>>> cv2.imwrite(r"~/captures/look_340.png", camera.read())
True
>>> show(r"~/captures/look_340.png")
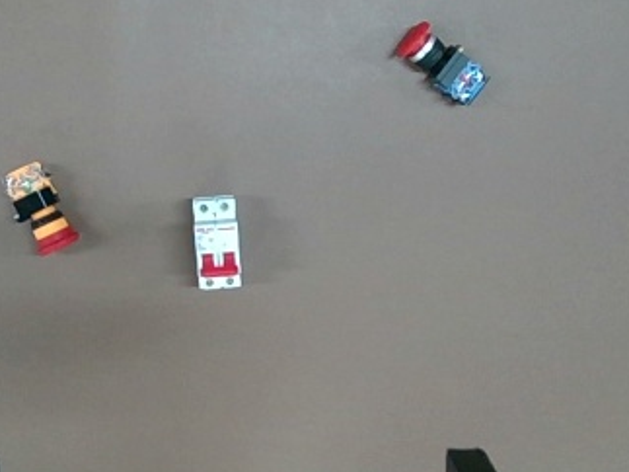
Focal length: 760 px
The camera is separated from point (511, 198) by 71.4 cm.
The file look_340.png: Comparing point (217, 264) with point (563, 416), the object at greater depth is point (563, 416).
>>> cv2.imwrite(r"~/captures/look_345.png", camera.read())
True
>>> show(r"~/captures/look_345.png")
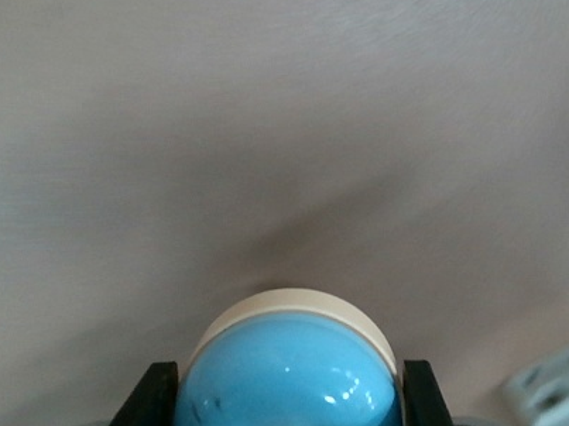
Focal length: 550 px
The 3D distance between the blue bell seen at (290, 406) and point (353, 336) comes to 2.5 cm.
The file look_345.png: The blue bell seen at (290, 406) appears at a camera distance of 12.3 cm.
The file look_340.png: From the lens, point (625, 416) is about 77.1 cm away.
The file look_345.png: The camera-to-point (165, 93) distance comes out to 17.4 cm.
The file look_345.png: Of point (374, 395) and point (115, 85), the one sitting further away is point (115, 85).
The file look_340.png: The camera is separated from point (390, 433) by 73.9 cm.
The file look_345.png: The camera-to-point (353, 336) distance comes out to 13.8 cm.
